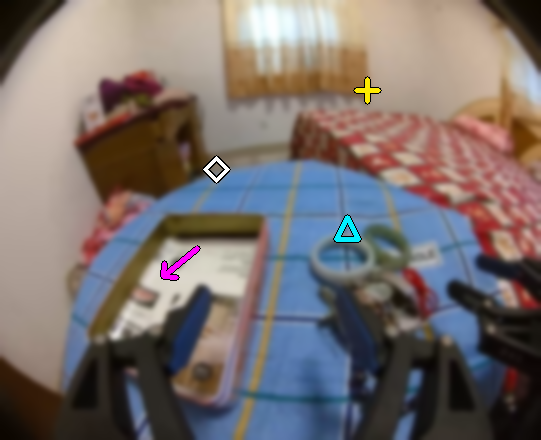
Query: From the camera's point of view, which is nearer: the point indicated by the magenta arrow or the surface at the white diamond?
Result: The point indicated by the magenta arrow is nearer the lens.
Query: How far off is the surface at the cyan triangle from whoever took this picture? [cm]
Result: That's 26.7 cm.
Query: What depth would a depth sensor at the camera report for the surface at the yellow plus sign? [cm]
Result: Its depth is about 171.6 cm.
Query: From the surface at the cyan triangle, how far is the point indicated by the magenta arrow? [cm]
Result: About 24.7 cm.
